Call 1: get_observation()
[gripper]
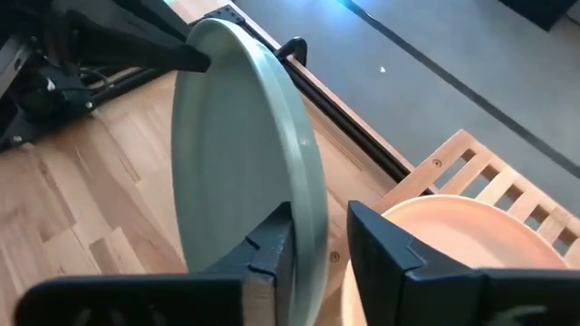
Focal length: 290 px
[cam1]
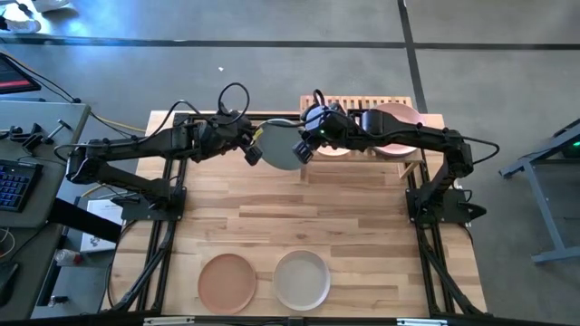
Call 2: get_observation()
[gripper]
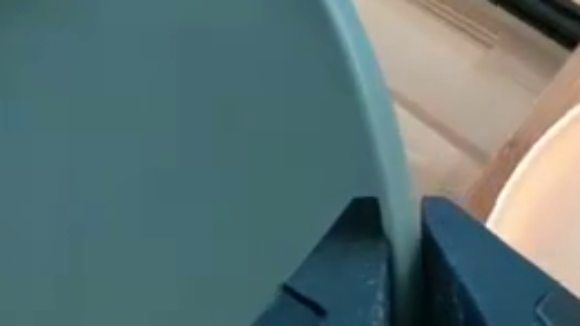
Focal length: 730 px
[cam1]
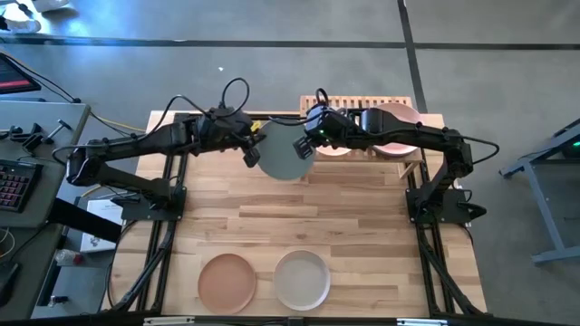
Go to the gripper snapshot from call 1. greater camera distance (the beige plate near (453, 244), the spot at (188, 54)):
The beige plate near (453, 244)
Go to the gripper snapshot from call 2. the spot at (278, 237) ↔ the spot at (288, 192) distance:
9 mm
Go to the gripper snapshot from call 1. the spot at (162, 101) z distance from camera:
516 mm
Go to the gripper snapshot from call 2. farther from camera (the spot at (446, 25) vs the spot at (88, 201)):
The spot at (446, 25)
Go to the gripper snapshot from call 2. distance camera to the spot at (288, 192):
125 mm
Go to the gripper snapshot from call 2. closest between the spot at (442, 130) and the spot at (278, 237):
The spot at (278, 237)
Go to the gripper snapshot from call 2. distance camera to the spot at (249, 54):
128 mm
